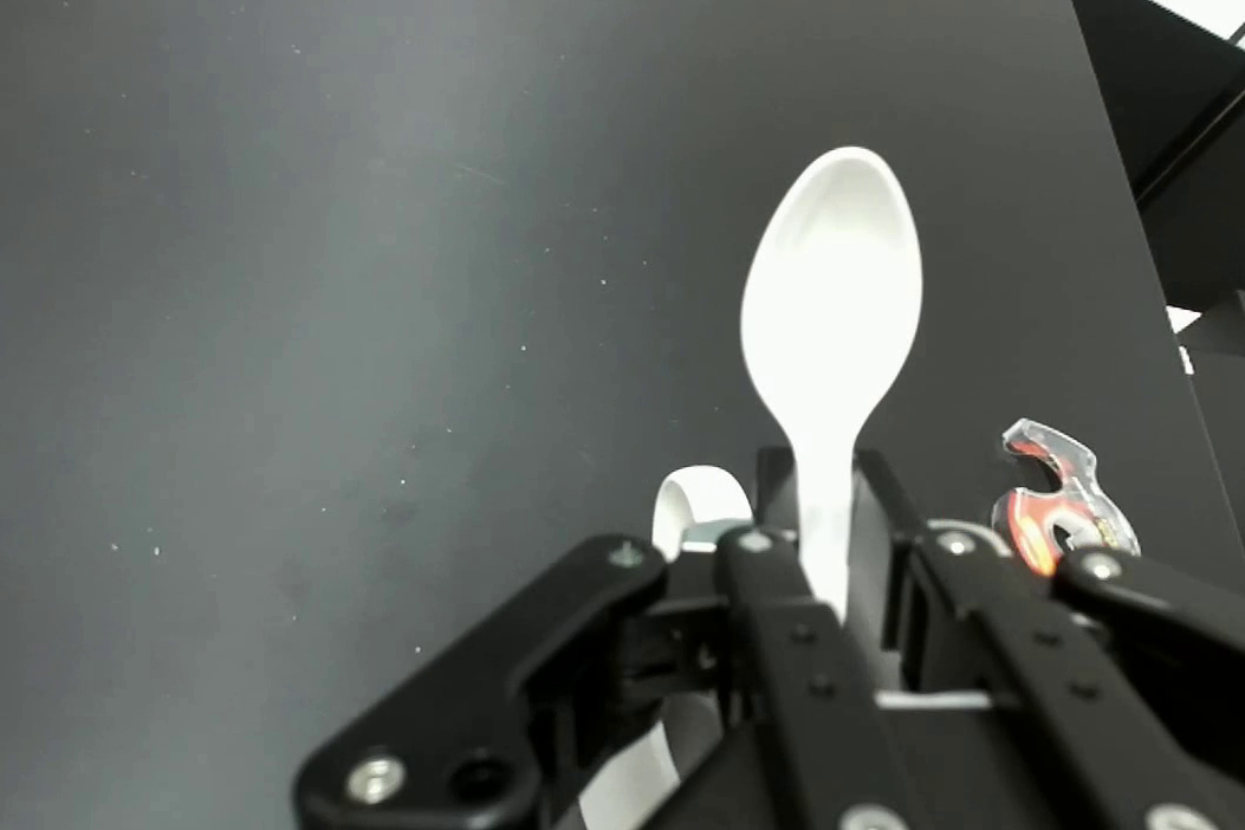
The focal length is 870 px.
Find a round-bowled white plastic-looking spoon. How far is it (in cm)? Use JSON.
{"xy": [831, 305], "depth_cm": 18.9}
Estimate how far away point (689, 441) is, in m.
0.38
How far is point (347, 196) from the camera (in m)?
0.39
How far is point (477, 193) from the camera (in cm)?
41.5
